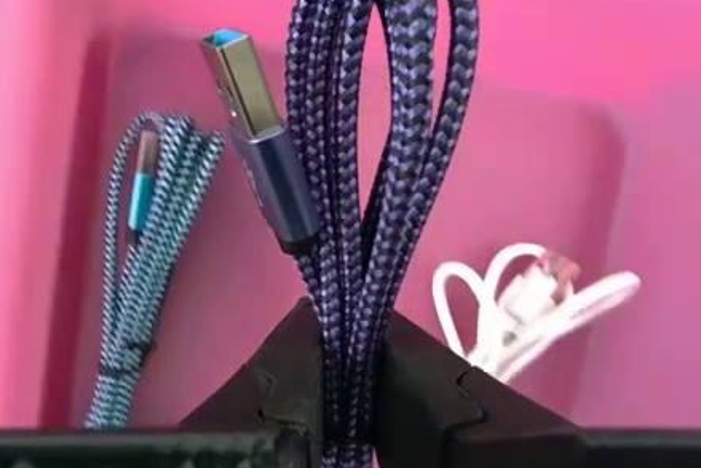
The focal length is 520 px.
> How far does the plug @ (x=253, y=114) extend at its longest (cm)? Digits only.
3.7
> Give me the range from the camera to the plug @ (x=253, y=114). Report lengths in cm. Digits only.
7.9
